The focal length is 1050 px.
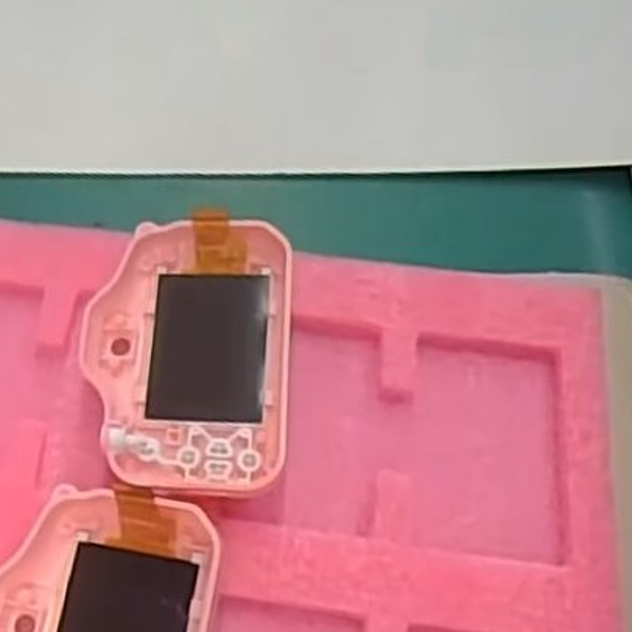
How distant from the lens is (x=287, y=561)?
0.975 feet

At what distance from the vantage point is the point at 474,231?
38.9 centimetres

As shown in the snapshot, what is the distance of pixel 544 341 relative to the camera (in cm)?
33.5

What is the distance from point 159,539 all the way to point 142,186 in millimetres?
136

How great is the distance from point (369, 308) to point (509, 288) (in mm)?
44

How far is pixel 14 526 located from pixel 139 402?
0.050 meters

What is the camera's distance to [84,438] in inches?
12.45

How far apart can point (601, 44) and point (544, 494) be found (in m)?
0.924

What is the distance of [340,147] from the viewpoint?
3.763 feet

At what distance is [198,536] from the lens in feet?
0.919

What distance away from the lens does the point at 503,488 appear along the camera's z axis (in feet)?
1.056

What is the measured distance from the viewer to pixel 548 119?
121.4 cm

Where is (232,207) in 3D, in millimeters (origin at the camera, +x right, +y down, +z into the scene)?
(-30, -39, 378)

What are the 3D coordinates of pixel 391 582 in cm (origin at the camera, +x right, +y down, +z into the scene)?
(1.9, 7.2, 29.7)

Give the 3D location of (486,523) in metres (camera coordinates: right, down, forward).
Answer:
(0.048, 0.059, 0.317)

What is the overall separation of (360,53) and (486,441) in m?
0.750

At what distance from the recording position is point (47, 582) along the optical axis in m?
0.285

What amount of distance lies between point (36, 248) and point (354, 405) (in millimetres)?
113
